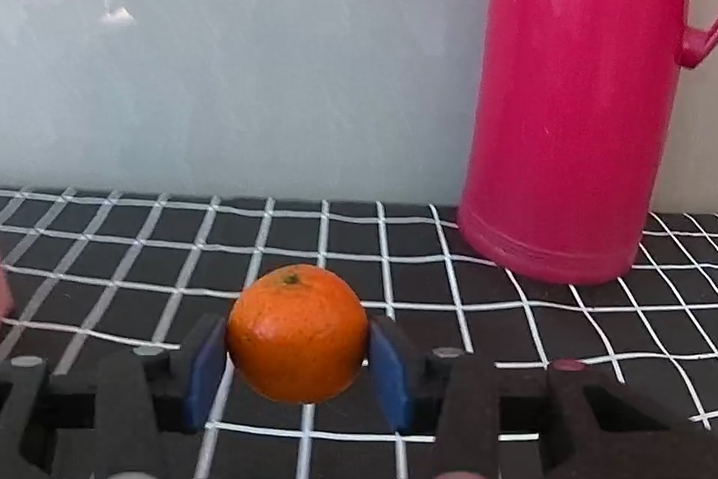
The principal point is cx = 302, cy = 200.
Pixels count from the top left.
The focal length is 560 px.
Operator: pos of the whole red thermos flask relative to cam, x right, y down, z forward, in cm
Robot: [15.9, -8.5, 26.4]
